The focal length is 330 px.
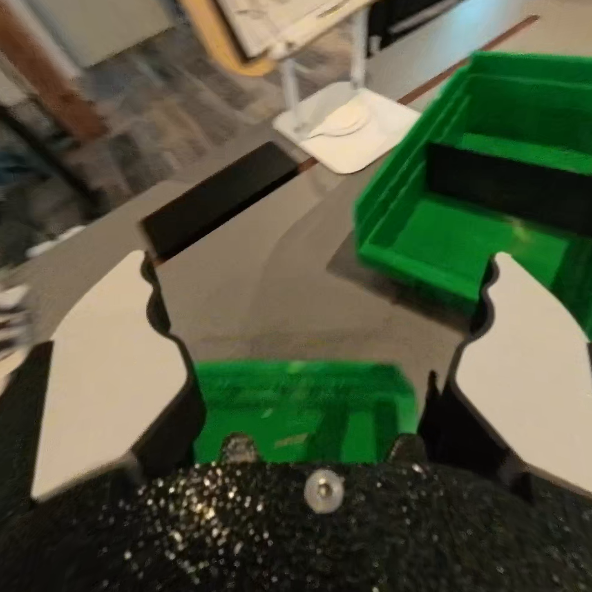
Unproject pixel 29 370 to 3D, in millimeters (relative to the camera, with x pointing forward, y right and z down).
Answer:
(79, -58, 15)

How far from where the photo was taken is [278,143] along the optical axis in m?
0.54

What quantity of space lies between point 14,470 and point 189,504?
3.3 centimetres

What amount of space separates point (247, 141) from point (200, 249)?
23.5cm

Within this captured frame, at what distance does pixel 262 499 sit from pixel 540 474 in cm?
4.7

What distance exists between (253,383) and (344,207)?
0.27 m

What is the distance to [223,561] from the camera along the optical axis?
0.05 m

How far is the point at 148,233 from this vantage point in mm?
509

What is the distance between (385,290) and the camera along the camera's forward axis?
359mm

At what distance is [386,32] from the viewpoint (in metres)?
0.92

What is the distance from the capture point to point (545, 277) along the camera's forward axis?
31.5 centimetres

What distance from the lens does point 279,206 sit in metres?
0.47

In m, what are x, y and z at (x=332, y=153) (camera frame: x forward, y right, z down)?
(0.485, 0.058, -0.225)

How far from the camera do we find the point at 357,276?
0.38 meters

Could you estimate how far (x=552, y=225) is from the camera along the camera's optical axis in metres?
0.33

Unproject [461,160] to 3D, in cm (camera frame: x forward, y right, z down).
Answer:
(33.5, 18.3, -15.2)
